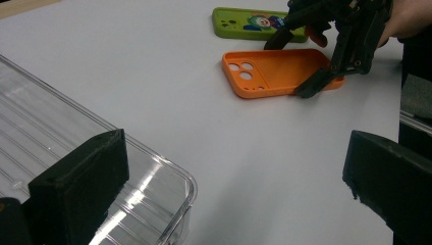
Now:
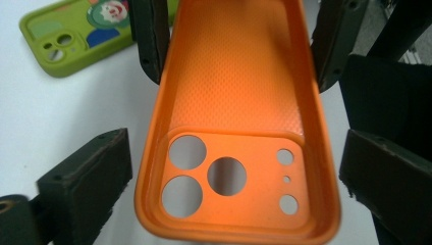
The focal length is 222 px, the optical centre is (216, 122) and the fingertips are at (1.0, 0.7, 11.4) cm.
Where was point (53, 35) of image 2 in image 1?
[228, 18]
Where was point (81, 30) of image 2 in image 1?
[242, 22]
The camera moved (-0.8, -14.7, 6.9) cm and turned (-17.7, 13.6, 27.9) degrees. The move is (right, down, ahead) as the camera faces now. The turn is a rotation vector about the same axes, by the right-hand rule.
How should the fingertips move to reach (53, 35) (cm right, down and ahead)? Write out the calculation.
Match in image 1: (228, 18)
Lens distortion: small
Without the rotation = (228, 18) rotated by (17.7, -13.6, -27.9) degrees = (88, -66)
Shift in y = -66 - 35 = -101 px
Pixels from centre = -66 - 122 = -188 px
Depth = (focal length × move down - pixels from centre × move ahead) / shift = (222 × (-14.7) - (-188) × 6.9) / (-101) = (-3263.4 - (-1297.2)) / (-101) = -1966.2 / (-101) = 19.5 cm
Right of the camera ≈ -14.5 cm
Down from the camera ≈ -7.7 cm
Offset = (right, down, depth) - fingertips = (-14.5, -7.7, 19.5) - (1.0, 0.7, 11.4) = (-15.5, -8.4, 8.1) cm
Between the fingers? no
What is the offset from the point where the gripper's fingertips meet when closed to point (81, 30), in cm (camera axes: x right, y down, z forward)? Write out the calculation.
Match in image 1: (242, 22)
Lens distortion: small
Without the rotation = (242, 22) rotated by (17.7, -13.6, -27.9) degrees = (108, -66)
Shift in y = -66 - 30 = -96 px
Pixels from centre = -66 - 122 = -188 px
Depth = (focal length × move down - pixels from centre × move ahead) / shift = (222 × (-14.7) - (-188) × 6.9) / (-96) = (-3263.4 - (-1297.2)) / (-96) = -1966.2 / (-96) = 20.5 cm
Right of the camera ≈ -12.7 cm
Down from the camera ≈ -8.6 cm
Offset = (right, down, depth) - fingertips = (-12.7, -8.6, 20.5) - (1.0, 0.7, 11.4) = (-13.7, -9.3, 9.1) cm
Between the fingers? no
